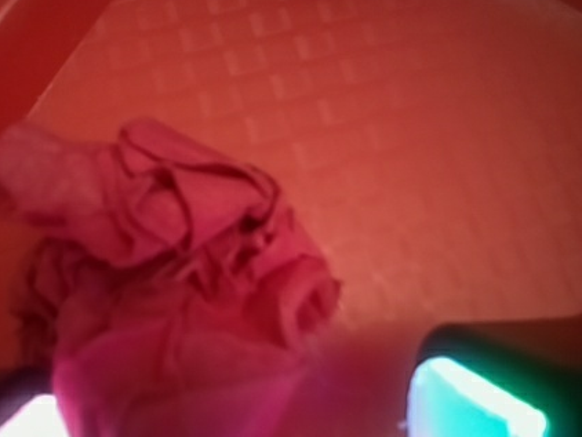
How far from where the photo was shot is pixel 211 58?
0.103 metres

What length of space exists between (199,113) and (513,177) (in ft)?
0.238

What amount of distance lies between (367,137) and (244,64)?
0.106 feet

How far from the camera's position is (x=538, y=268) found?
0.339 feet

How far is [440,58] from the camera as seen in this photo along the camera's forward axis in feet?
0.362

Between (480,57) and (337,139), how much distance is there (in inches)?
1.67

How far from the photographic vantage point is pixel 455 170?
10.5cm

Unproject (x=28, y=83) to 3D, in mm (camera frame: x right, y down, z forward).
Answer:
(-56, -29, 92)

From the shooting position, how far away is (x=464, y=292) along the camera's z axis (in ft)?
0.327

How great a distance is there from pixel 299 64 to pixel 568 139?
0.066 metres

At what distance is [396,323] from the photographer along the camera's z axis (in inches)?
3.79

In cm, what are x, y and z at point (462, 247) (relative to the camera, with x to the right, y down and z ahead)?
(3.8, 0.6, 10.2)

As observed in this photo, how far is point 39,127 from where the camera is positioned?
3.59 inches

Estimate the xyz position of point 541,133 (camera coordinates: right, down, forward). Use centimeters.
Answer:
(5.9, -2.0, 11.0)

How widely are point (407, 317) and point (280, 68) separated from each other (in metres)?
0.062

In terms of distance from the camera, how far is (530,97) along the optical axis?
112 millimetres

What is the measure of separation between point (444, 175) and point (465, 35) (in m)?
0.037

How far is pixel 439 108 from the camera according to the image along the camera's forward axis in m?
0.108
